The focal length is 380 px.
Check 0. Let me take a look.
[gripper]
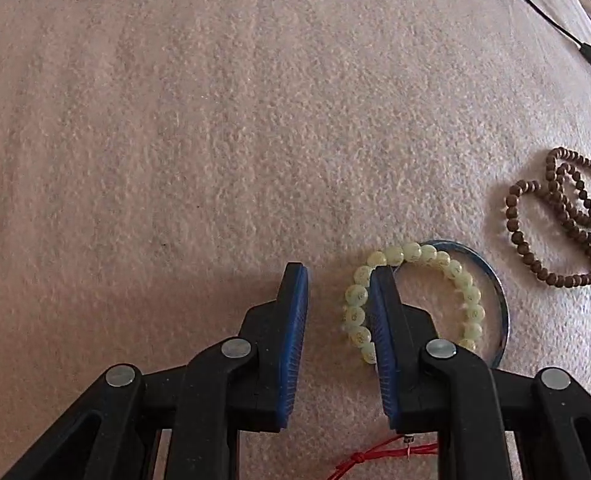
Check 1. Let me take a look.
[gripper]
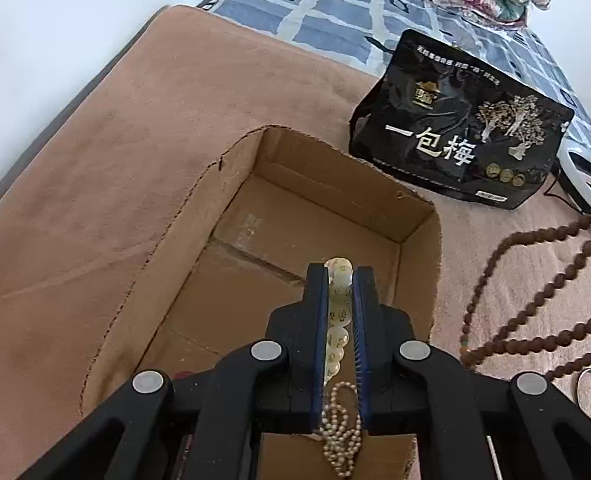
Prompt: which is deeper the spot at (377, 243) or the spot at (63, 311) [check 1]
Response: The spot at (377, 243).

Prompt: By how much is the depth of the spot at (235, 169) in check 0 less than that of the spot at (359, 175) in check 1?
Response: 171 millimeters.

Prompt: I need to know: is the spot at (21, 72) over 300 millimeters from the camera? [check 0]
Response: No.

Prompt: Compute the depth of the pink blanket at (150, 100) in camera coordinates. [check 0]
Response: 131 millimeters.

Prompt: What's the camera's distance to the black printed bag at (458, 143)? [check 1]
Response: 368 millimeters.

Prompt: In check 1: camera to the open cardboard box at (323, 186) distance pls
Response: 324 millimeters.

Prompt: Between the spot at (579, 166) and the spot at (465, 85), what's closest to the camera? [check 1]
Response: The spot at (465, 85).

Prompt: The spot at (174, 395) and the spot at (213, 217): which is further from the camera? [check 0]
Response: The spot at (213, 217).

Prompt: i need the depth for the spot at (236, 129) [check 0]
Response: 138 millimeters.

